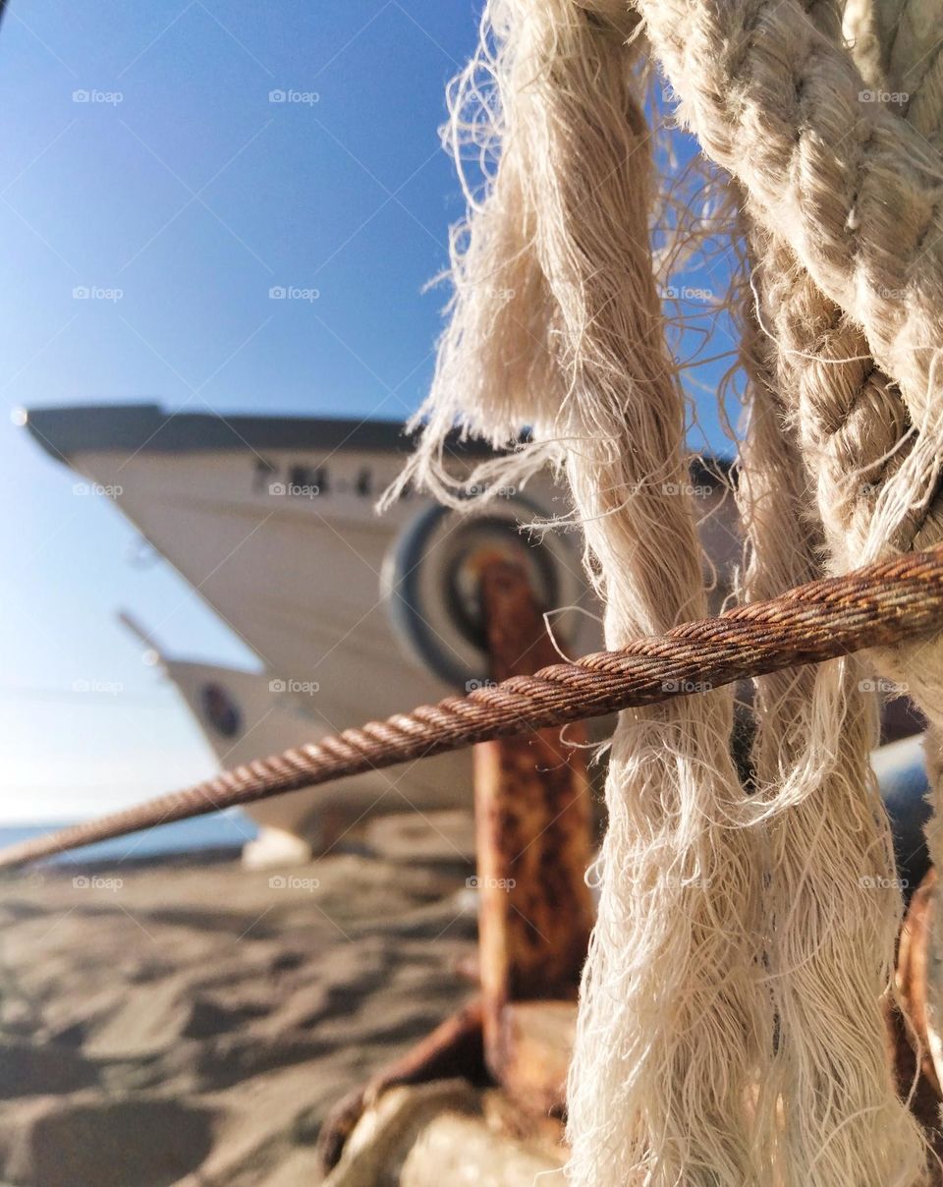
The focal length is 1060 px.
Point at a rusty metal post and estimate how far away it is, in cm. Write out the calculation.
Pixel: (527, 833)
Opposite edges: (503, 1079), (518, 566)
Size in pixels = √((518 - 503)² + (1079 - 566)²) = 513 px
Real size ≈ 35.0 cm
Depth = focal length × real size / size in pixels = 1060 × 35.0 / 513 = 72.3 cm
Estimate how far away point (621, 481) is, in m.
0.362
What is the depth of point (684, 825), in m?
0.342
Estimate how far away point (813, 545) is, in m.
0.370
